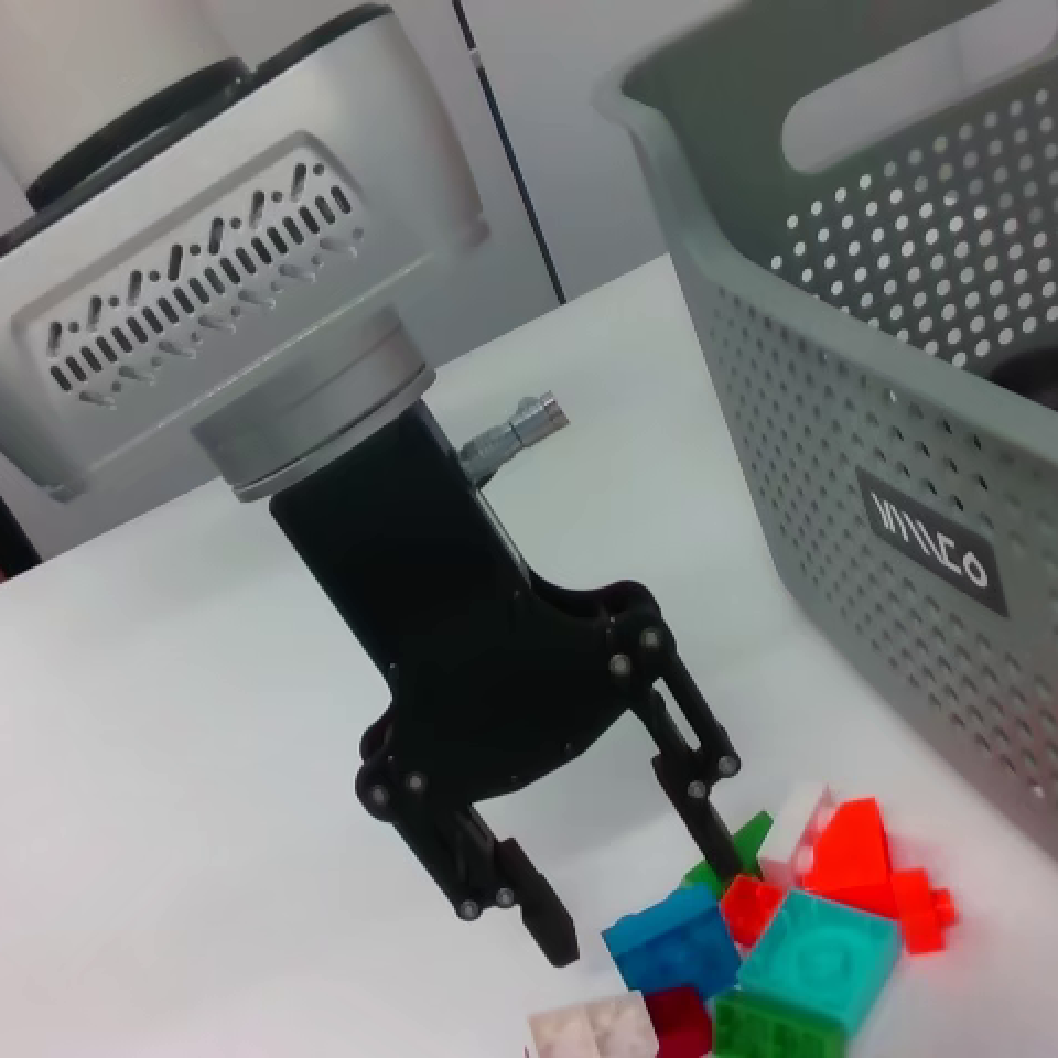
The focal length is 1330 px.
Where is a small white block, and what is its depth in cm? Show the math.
Position in the image: (785, 858)
Opposite edges: (774, 884), (817, 786)
Apparent size = √((817 − 774)² + (884 − 786)²) = 107 px
True size ≈ 3.3 cm
Distance = focal length × true size / apparent size = 1330 × 3.3 / 107 = 41.0 cm
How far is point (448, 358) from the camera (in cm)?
90.6
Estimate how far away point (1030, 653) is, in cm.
30.1
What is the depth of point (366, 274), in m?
0.250
